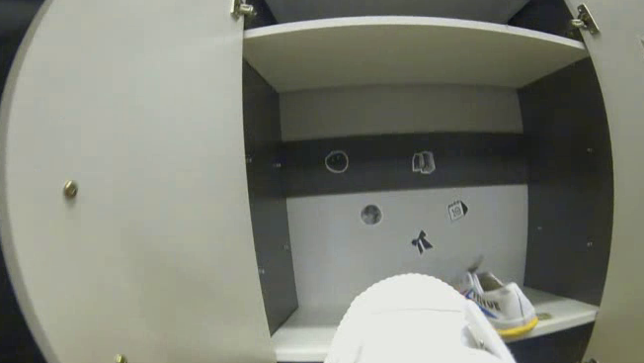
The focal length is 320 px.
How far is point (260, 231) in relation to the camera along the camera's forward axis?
401 mm

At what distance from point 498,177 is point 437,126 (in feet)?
0.55

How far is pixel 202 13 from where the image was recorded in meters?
0.24

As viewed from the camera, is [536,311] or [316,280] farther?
[316,280]

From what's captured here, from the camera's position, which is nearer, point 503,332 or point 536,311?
point 503,332

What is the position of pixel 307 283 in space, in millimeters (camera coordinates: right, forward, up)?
(-30, 582, -222)

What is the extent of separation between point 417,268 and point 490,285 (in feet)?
0.71

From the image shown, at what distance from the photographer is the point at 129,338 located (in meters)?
0.12

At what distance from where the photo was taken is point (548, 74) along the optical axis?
1.357 ft

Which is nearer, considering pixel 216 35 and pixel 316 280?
pixel 216 35

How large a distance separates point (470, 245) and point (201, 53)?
1.890ft

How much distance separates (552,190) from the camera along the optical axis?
44.8 cm

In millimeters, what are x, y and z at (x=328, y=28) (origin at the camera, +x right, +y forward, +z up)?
(3, 328, 203)

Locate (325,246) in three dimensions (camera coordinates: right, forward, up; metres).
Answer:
(0.006, 0.581, -0.138)

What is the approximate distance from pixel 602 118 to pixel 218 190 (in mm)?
482

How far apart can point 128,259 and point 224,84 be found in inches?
8.45

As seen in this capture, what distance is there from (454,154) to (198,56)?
1.605 ft

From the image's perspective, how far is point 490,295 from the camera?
0.32 metres

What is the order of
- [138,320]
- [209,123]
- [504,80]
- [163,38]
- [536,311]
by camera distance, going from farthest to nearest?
1. [504,80]
2. [536,311]
3. [209,123]
4. [163,38]
5. [138,320]

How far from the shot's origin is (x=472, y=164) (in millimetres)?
563

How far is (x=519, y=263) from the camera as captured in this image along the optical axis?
550 millimetres

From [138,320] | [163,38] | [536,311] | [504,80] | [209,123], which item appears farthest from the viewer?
[504,80]

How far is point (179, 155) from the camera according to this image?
20.9cm
